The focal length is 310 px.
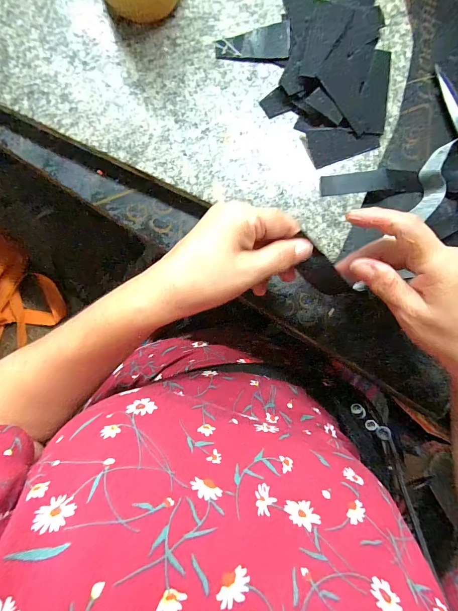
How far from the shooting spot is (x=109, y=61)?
268 millimetres

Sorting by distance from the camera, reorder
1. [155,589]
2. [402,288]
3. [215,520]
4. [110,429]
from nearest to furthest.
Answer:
1. [155,589]
2. [215,520]
3. [110,429]
4. [402,288]

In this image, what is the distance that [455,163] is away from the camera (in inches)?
12.56

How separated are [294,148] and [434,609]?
1.106ft

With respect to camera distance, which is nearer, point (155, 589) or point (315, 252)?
point (155, 589)

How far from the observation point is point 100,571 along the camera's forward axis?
0.132m

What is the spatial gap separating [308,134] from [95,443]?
0.989ft

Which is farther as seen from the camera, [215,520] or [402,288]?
[402,288]

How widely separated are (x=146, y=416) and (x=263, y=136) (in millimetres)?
255

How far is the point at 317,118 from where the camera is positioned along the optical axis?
277 millimetres

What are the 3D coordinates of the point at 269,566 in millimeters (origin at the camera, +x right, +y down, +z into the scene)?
(20, 130, 155)

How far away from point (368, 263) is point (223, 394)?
16.5 centimetres

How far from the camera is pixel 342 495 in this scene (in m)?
0.214

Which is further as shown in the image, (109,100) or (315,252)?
(109,100)

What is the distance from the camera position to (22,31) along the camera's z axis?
262 millimetres

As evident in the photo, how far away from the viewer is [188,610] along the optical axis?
0.129 m

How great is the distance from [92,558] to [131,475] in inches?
1.64

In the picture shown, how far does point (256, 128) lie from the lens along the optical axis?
0.281 meters

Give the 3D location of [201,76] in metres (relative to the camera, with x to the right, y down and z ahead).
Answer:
(-0.025, -0.203, 0.275)

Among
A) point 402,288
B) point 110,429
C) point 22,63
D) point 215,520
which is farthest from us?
point 22,63

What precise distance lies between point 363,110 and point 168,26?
7.40 inches

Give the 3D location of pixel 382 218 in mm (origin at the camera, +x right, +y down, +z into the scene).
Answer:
(108, -61, 218)

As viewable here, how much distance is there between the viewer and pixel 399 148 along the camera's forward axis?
314 mm
